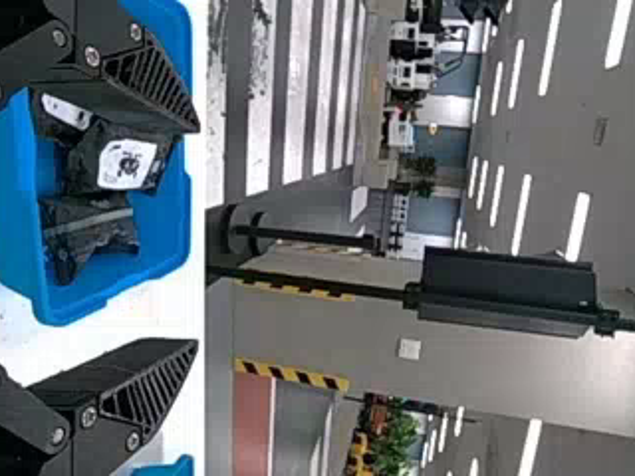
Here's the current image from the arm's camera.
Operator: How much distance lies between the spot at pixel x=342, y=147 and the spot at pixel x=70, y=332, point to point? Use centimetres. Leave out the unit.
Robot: 544.4
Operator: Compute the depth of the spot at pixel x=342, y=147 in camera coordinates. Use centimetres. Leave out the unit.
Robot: 575.4
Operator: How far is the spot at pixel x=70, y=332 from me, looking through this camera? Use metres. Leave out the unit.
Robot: 0.510
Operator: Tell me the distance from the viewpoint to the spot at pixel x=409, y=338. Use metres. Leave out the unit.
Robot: 2.620
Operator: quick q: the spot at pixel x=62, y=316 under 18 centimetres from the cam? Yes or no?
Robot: no
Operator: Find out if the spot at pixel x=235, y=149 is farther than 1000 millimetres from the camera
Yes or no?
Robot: yes
